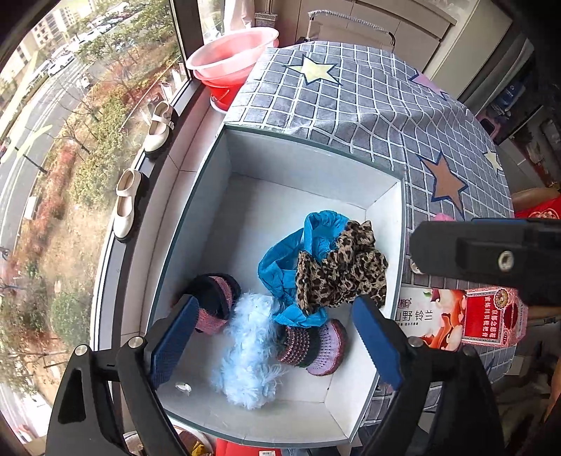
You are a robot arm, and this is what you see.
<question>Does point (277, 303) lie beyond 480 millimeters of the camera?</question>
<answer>Nope.</answer>
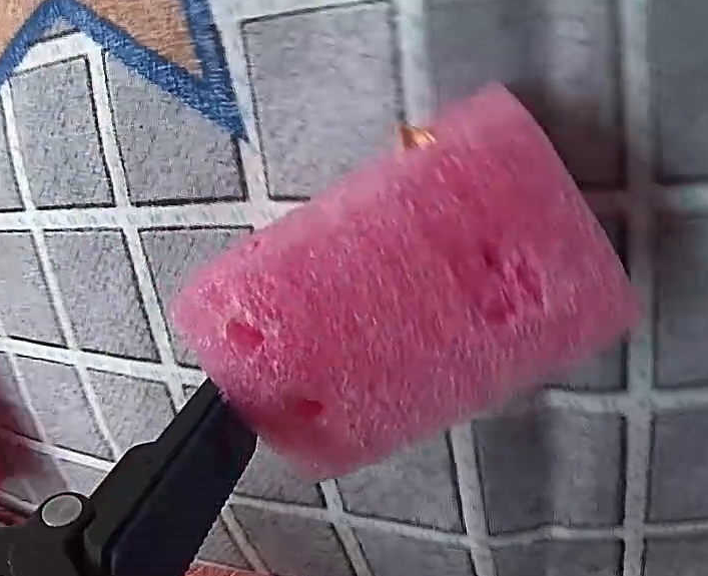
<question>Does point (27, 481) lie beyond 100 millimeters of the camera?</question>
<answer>Yep.</answer>
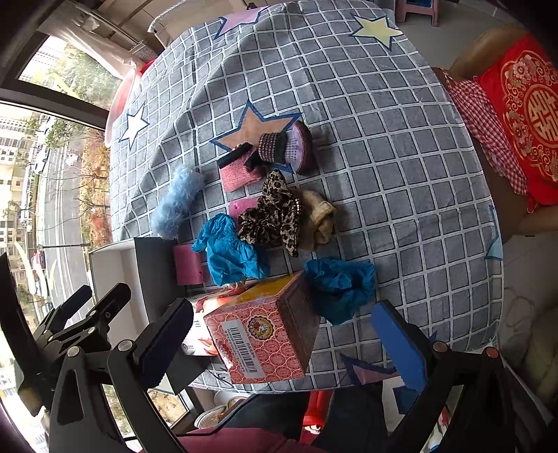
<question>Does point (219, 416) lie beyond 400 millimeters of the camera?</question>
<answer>Yep.</answer>
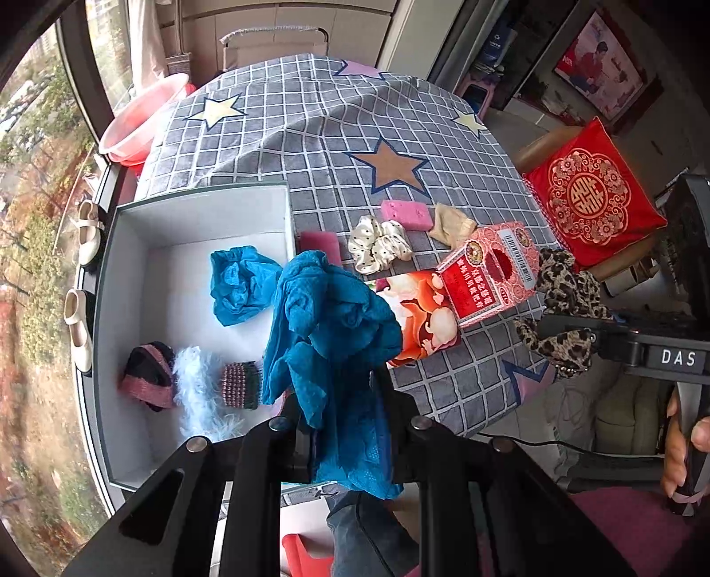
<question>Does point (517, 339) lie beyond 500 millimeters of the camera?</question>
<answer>Nope.</answer>
